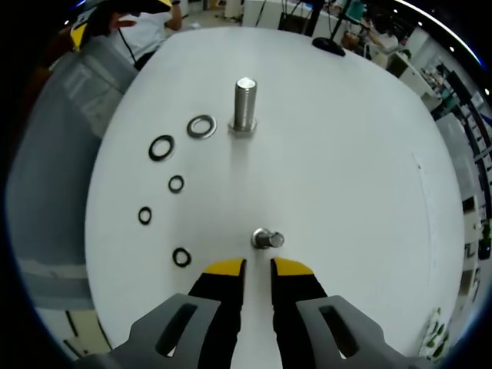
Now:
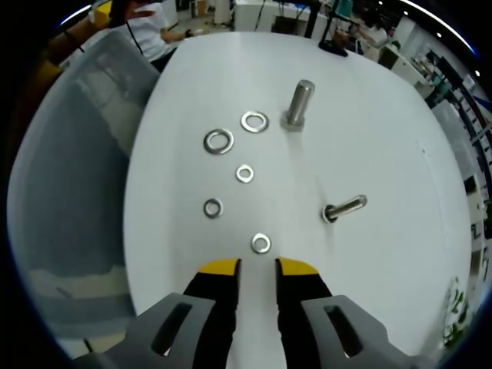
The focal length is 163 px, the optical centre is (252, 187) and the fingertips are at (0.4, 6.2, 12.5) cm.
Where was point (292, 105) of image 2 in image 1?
[235, 109]
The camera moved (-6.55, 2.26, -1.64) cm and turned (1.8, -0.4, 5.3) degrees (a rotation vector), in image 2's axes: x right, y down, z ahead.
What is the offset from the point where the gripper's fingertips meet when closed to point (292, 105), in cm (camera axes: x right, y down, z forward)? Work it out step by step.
In image 1: (235, 109)
Lens distortion: too large to triangulate
Depth by eye: about 16.4 cm
Right of the camera: about 4.5 cm
Down from the camera: about -9.3 cm
From the fingertips = (right, down, depth) - fingertips = (4.5, -9.3, 16.4) - (0.4, 6.2, 12.5) = (4.1, -15.5, 3.9) cm
Between the fingers? no
